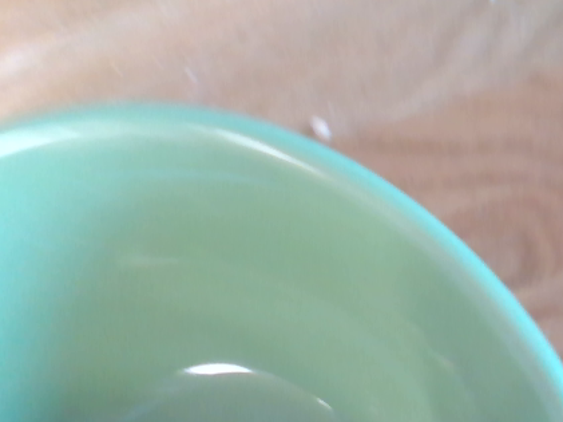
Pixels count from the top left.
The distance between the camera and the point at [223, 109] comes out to 207 mm.
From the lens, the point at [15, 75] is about 219 mm away.
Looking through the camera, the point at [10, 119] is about 218 mm away.
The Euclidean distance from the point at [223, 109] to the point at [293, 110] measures 18 mm.
